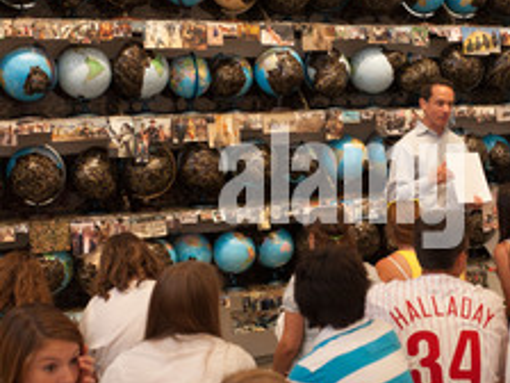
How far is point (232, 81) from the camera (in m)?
5.73
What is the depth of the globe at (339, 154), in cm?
612.9
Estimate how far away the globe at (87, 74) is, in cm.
523.8
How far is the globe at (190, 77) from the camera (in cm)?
559.0
